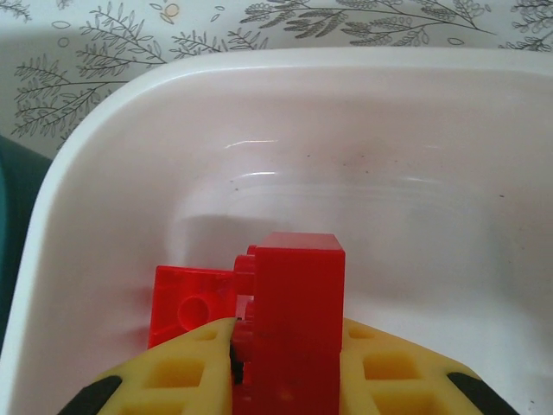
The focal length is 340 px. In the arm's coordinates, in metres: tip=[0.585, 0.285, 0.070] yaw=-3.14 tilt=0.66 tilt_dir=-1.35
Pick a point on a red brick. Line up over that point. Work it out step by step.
Red brick: pixel (298, 295)
Going straight down, the gripper lands at: (283, 335)
Offset right in the image: about 0.007 m
Offset up in the image: about 0.012 m
Image right, in the arm's axes = (cos(yaw), sin(yaw)) = (cos(-3.14), sin(-3.14)) = (-1.000, -0.002)
Image up, in the arm's axes = (-sin(yaw), cos(yaw)) = (0.002, -1.000)
Move = offset right * image right + offset up * image up = 0.007 * (-1.000, -0.002) + 0.012 * (0.002, -1.000) = (-0.007, -0.012) m
Goal = tip + move = (0.585, 0.285) + (-0.007, -0.012) = (0.578, 0.273) m
Length of the move = sqrt((-0.007)^2 + (-0.012)^2) = 0.014 m
Lined up already (within 0.02 m)? 0.014 < 0.02, so yes
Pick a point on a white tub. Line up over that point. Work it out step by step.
White tub: pixel (285, 65)
Going straight down, the gripper lands at: (283, 335)
Offset right in the image: about 0.005 m
Offset up in the image: about 0.070 m
Image right, in the arm's axes = (cos(yaw), sin(yaw)) = (cos(-3.14), sin(-3.14)) = (-1.000, -0.002)
Image up, in the arm's axes = (-sin(yaw), cos(yaw)) = (0.002, -1.000)
Move = offset right * image right + offset up * image up = 0.005 * (-1.000, -0.002) + 0.070 * (0.002, -1.000) = (-0.005, -0.070) m
Goal = tip + move = (0.585, 0.285) + (-0.005, -0.070) = (0.580, 0.215) m
Length of the move = sqrt((-0.005)^2 + (-0.070)^2) = 0.070 m
Lined up already (within 0.02 m)? 0.070 >= 0.02, so no
